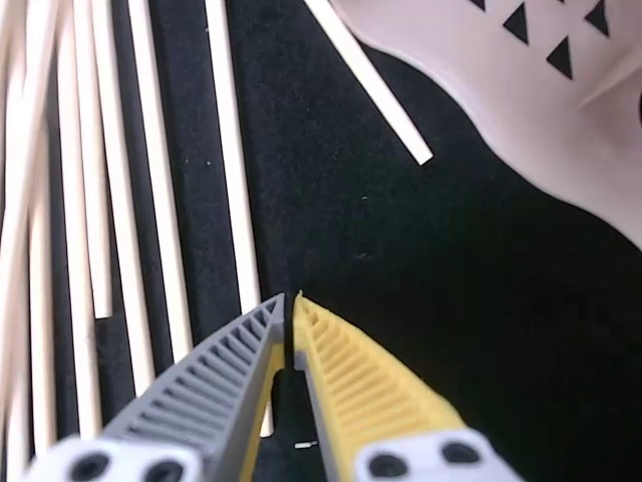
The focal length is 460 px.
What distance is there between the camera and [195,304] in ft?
0.48

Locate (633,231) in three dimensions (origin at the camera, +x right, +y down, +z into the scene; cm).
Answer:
(9.8, -0.1, 13.9)

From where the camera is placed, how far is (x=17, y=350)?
148mm

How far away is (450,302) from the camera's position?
0.14 meters

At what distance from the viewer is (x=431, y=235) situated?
0.14 metres

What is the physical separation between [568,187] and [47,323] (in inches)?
6.67

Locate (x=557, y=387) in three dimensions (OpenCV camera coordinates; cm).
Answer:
(7.5, 4.6, 13.9)

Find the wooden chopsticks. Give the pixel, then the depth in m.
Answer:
[229, 150], 0.144 m

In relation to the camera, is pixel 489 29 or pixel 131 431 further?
pixel 489 29

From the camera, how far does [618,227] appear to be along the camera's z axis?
13.9 cm

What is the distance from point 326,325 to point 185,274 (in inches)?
2.16

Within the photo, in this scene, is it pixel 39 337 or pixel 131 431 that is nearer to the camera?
pixel 131 431

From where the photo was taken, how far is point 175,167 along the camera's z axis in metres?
0.15

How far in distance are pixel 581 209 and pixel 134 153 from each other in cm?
14.1

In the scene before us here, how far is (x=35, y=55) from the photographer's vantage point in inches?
5.86

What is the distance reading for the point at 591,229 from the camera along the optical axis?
0.458 feet

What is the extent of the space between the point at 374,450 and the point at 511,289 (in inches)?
3.45
